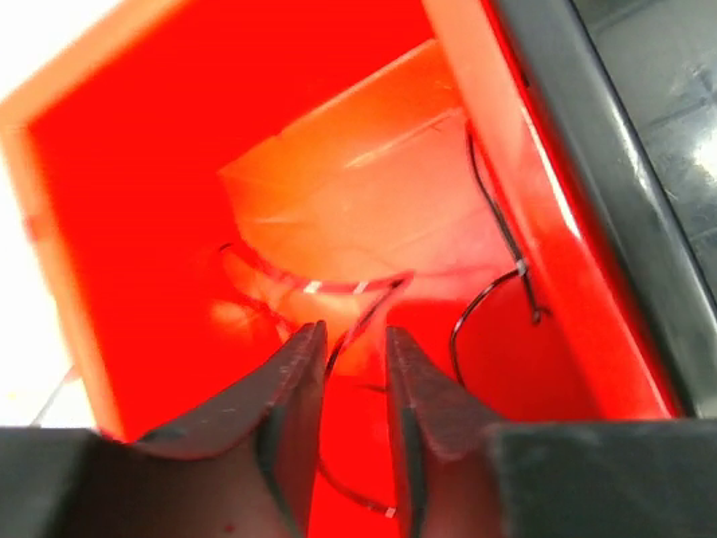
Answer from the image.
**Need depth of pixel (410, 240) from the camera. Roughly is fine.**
172 millimeters

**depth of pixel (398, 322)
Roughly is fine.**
174 millimeters

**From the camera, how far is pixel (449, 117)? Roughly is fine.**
165 millimeters

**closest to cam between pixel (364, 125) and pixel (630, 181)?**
pixel (630, 181)

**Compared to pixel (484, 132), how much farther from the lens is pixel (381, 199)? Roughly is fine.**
88 millimeters

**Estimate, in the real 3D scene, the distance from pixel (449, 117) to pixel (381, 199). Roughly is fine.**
34 millimeters

